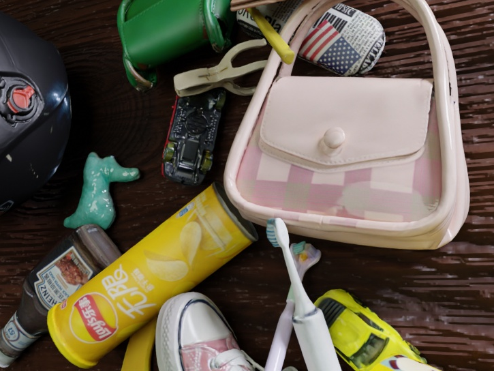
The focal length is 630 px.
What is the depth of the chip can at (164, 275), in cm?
60.7
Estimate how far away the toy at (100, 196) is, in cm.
70.9
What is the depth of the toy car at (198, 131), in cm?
65.3
